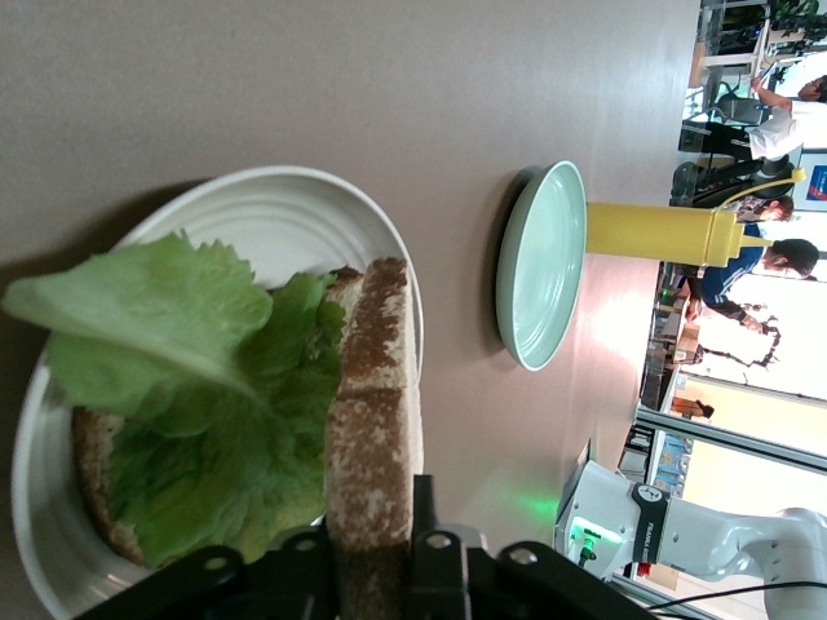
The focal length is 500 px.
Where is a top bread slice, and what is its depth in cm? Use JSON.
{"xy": [374, 425], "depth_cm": 11.9}
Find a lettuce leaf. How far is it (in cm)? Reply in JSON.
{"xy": [167, 349], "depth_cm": 14.2}
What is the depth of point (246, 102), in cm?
19.6
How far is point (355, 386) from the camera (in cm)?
12.9
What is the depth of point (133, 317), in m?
0.132
